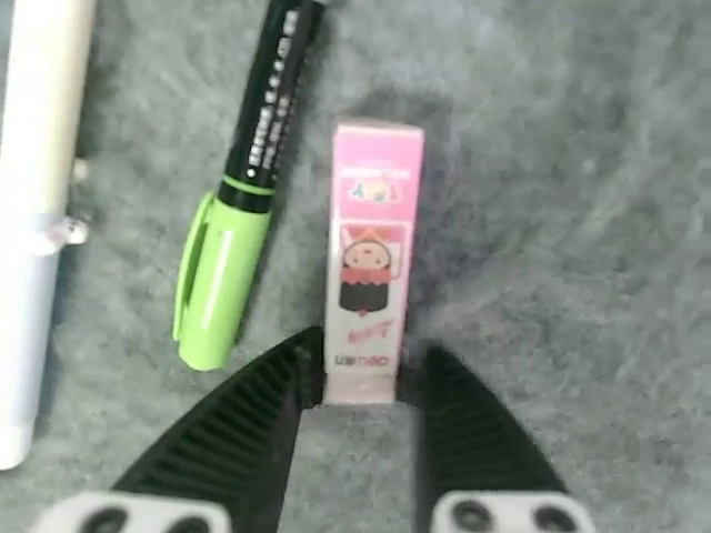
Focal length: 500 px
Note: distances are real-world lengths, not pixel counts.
### what is distance between pixel (x=112, y=214) and pixel (x=466, y=433)
Round it.
about 0.09 meters

### Can you see whether pixel (x=349, y=492) or pixel (x=350, y=71) is farther from the camera?
pixel (x=349, y=492)

### Pick the farther one: pixel (x=257, y=304) or pixel (x=466, y=433).
pixel (x=257, y=304)

### How far is it from pixel (x=611, y=275) over to pixel (x=272, y=81)? Round it.
about 0.09 meters

### From this vantage point, how far off is pixel (x=611, y=275)? Round it.
about 0.12 meters

### So how far away from us is pixel (x=272, y=81) in this picture? Round it.
about 0.10 meters

